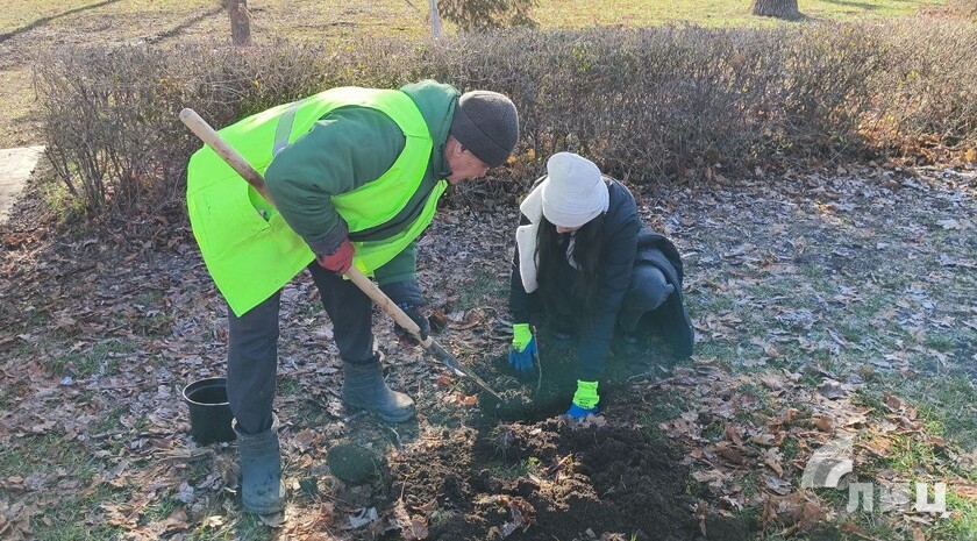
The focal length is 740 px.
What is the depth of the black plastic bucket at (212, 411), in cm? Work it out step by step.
Opposite edges: (203, 379), (215, 443)
True span ~ 33.0 cm
Apparent span = sqrt((215 - 203)**2 + (443 - 379)**2) = 65 px
Distance = focal length * true span / apparent span = 740 * 33.0 / 65 = 375.7 cm
